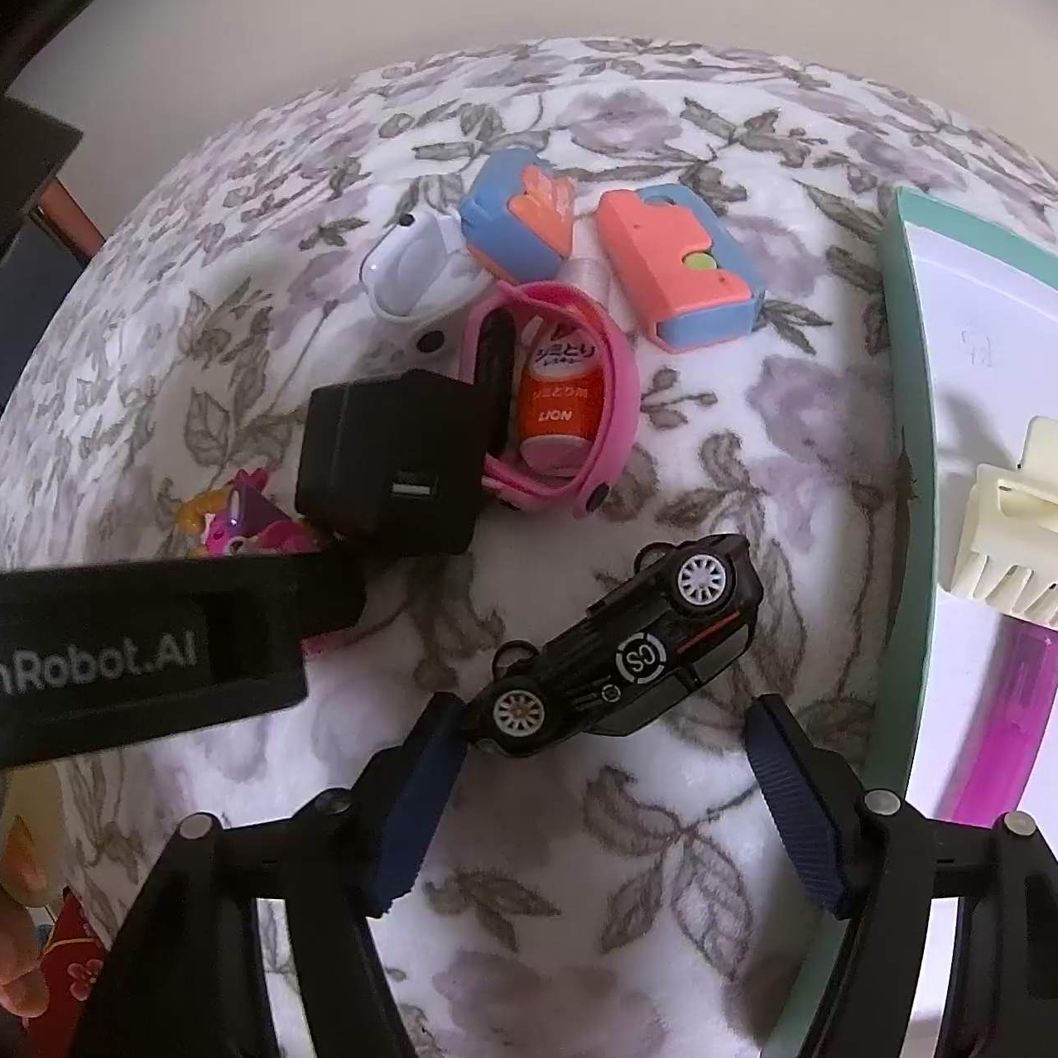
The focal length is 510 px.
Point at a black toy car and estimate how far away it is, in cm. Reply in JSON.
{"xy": [678, 622], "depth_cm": 9.6}
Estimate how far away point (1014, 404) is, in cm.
12.9
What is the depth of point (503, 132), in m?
0.198
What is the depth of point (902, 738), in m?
0.089
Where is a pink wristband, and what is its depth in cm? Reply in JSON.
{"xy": [550, 300], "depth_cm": 12.2}
